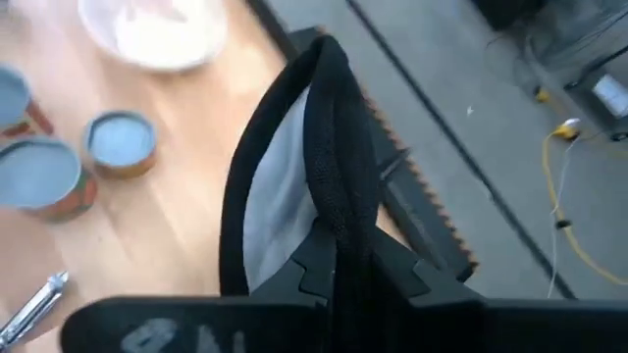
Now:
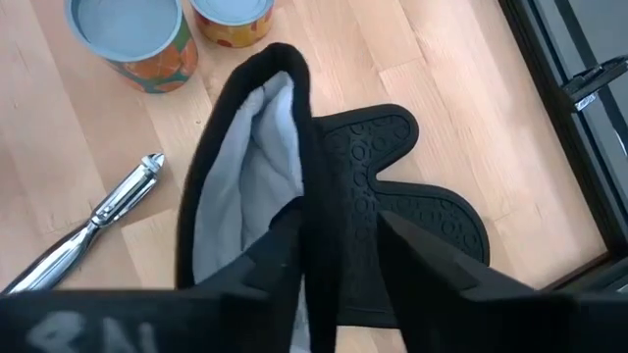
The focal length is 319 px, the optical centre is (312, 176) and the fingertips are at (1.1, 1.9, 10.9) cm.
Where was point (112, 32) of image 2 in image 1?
[24, 187]
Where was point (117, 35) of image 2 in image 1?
[28, 189]
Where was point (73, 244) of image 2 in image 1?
out of view
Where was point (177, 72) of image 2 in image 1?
[79, 205]
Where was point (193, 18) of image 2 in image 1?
[92, 165]
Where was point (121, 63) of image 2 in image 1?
[32, 209]
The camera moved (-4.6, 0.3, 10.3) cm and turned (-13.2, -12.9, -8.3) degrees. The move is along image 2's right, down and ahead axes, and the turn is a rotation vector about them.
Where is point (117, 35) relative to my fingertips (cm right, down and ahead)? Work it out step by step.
In image 1: (28, 189)
Lens distortion: small
Corrected for the turn = (28, 189) rotated by (13.2, 12.9, 8.3) degrees = (137, 87)
Shift in y = 87 - 35 = 52 px
Pixels from centre = 87 - 176 = -89 px
Depth = (focal length * move down - pixels from centre * move ahead) / shift = (319 * 0.3 - (-89) * 10.3) / 52 = (95.7 - (-916.7)) / 52 = 1012.4 / 52 = 19.5 cm
Right of the camera ≈ -12.1 cm
Down from the camera ≈ -8.7 cm
Offset = (right, down, depth) - fingertips = (-12.1, -8.7, 19.5) - (1.1, 1.9, 10.9) = (-13.2, -10.6, 8.6) cm
Between the fingers? no
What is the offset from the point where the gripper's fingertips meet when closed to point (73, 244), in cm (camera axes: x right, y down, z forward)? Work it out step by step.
In image 1: out of view, so can't triangulate
Estimated depth ≈ 20.9 cm
Right of the camera ≈ -15.9 cm
Down from the camera ≈ 4.6 cm
Offset = (right, down, depth) - fingertips = (-15.9, 4.6, 20.9) - (1.1, 1.9, 10.9) = (-17.0, 2.7, 10.0) cm
Between the fingers? no
